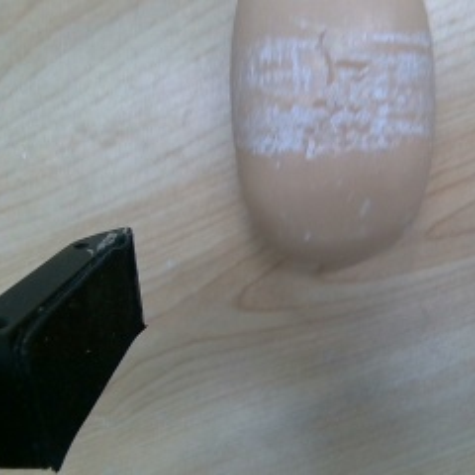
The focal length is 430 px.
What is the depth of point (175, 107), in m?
0.136
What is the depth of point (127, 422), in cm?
14.9
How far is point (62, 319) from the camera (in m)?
0.065
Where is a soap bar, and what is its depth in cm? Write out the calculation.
Pixel: (333, 129)
Endpoints: (234, 133), (432, 133)
Size in pixels = 432 - 234 = 198 px
True size: about 5.4 cm
Depth = focal length * true size / size in pixels = 430 * 5.4 / 198 = 11.7 cm
